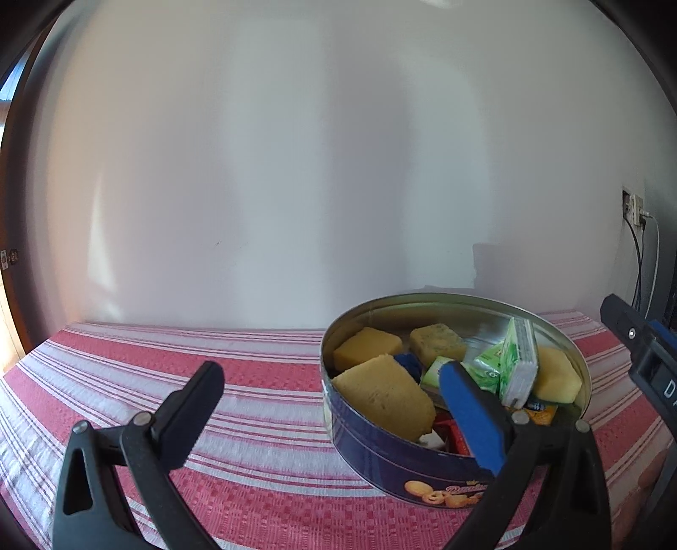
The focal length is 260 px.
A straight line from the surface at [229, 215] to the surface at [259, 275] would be 0.09 m long.
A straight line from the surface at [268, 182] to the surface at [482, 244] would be 0.30 m long.
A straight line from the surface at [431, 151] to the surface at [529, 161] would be 0.17 m long.
